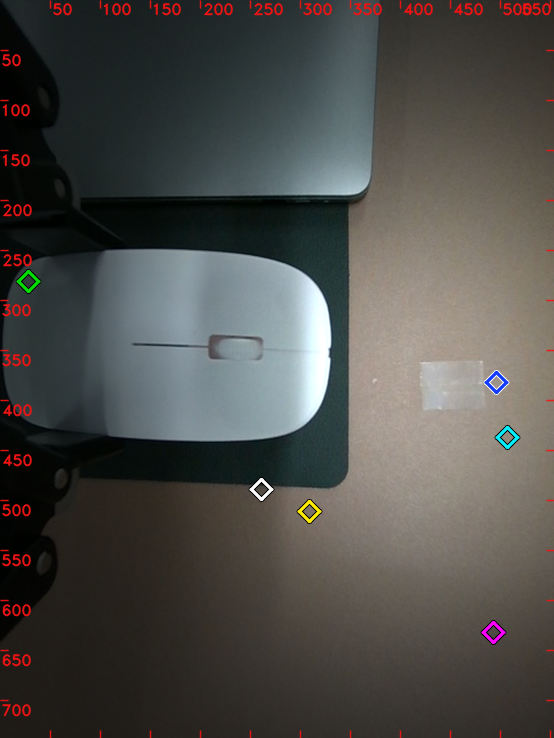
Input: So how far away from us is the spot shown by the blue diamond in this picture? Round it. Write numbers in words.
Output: twenty-two centimetres
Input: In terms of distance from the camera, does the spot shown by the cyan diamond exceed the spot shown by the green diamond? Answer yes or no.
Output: yes
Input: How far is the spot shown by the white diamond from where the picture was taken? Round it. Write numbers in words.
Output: twenty-three centimetres
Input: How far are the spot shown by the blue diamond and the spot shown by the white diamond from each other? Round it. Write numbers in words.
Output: thirteen centimetres
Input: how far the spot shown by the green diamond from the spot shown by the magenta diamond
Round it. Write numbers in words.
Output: twenty-five centimetres
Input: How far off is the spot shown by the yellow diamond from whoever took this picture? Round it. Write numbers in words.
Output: twenty-three centimetres
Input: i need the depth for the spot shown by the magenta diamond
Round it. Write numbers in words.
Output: twenty-one centimetres
